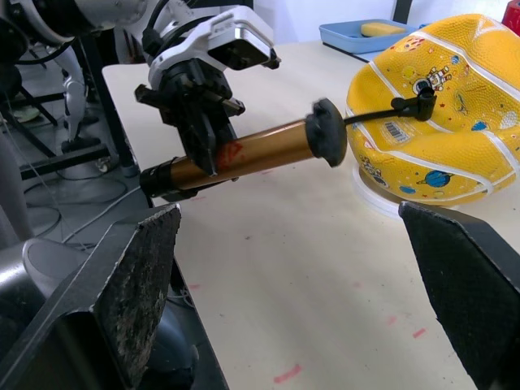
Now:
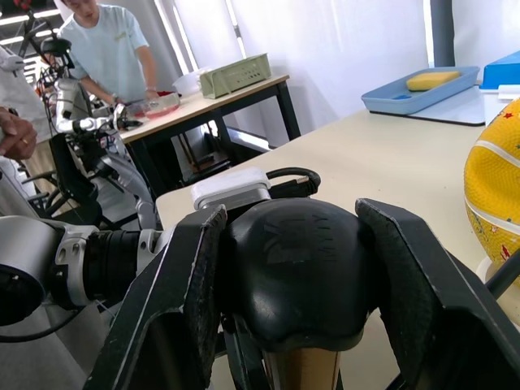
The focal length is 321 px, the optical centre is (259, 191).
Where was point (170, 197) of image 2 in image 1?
[116, 69]
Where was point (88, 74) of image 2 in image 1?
out of view
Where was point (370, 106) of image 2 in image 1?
[324, 38]
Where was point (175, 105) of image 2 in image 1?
out of view
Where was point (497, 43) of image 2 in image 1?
[442, 15]
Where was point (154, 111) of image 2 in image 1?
out of view
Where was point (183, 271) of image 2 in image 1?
on the gripper
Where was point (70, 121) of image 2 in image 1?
out of view
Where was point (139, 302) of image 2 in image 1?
on the gripper
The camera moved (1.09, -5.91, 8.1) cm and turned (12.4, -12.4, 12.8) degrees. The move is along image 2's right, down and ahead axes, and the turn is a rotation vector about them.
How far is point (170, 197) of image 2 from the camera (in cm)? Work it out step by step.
Match in image 1: (116, 69)
Lens distortion: small
Without the rotation = (116, 69) rotated by (-12.4, 12.4, -12.8) degrees = (184, 172)
Disparity in y = 172 - 197 = -25 px
Pixels from centre = 172 - 191 = -19 px
Depth = (focal length * move down - pixels from centre * move ahead) / disparity = (321 * (-5.91) - (-19) * 8.1) / (-25) = (-1897.11 - (-153.9)) / (-25) = -1743.21 / (-25) = 69.7 cm
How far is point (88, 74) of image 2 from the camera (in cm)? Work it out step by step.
Match in image 1: out of view, so can't triangulate
Depth by eye: about 159.5 cm
